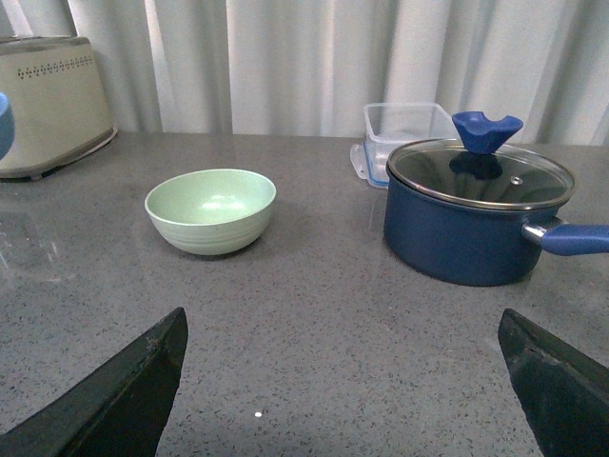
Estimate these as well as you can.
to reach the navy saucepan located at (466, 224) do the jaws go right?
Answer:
yes
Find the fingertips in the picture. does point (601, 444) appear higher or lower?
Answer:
lower
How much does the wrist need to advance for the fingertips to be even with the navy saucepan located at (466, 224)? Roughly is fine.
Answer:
0.20 meters
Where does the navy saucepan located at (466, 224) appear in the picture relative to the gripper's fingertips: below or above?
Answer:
above
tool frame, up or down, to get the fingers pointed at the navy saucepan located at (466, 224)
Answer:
down
